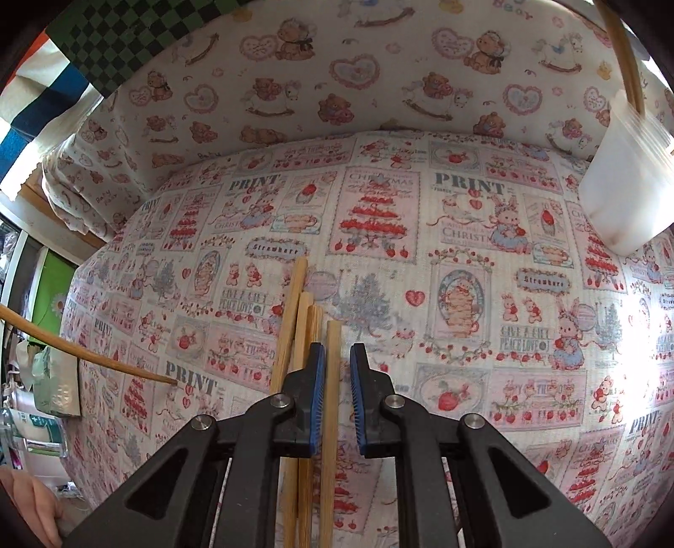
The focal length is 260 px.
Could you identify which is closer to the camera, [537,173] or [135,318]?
[537,173]

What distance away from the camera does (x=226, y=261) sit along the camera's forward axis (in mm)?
174

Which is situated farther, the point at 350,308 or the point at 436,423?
the point at 350,308

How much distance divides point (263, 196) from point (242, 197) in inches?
0.93

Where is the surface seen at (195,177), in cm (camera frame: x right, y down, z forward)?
(-15.4, -11.6, 23.4)

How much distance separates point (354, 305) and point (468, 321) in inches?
2.51

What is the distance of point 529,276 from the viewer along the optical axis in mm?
126

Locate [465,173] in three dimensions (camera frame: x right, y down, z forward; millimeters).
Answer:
(92, -80, 157)

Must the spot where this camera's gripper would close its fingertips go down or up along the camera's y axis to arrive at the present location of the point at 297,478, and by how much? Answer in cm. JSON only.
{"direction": "down", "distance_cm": 6.3}

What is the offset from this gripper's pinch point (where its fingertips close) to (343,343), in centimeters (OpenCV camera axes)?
(0.2, -0.5, 0.5)

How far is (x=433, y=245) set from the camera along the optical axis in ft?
0.473

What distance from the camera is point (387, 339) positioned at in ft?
0.432

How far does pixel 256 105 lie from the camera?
173 mm

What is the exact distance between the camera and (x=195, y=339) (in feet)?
0.528

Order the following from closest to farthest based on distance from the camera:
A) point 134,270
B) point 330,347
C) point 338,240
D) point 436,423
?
point 436,423 < point 330,347 < point 338,240 < point 134,270

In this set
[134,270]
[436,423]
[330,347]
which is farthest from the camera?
[134,270]

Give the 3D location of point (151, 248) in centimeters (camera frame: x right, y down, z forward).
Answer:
(-19.0, -3.7, 21.4)

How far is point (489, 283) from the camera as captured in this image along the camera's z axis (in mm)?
131

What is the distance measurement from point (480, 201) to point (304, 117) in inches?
6.12

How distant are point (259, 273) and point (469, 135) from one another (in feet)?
0.648

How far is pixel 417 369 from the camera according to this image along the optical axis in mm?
123

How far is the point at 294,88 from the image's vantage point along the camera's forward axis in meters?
0.158

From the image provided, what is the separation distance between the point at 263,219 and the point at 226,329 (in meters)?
0.081

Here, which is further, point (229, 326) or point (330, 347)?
point (229, 326)

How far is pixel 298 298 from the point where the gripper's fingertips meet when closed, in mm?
41

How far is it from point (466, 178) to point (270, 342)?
6.72 inches

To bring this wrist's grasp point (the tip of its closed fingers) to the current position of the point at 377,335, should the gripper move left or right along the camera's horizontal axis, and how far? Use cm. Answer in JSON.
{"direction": "right", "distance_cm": 2.0}
